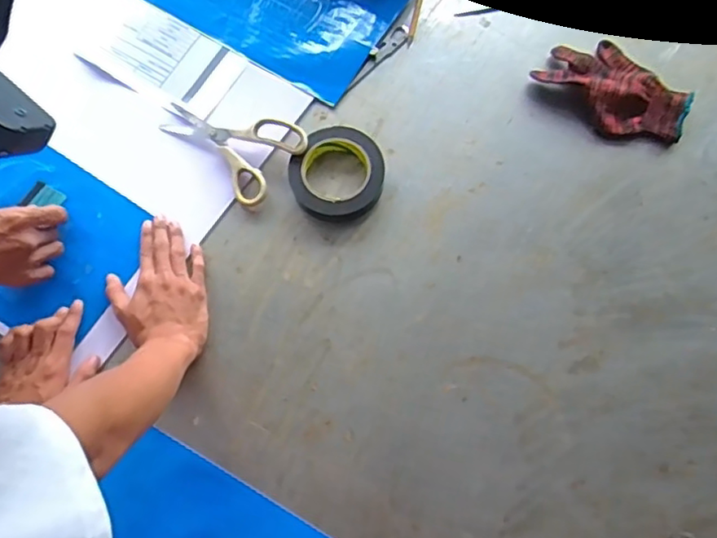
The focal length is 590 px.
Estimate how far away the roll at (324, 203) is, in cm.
71.0
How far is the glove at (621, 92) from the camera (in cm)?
73.7
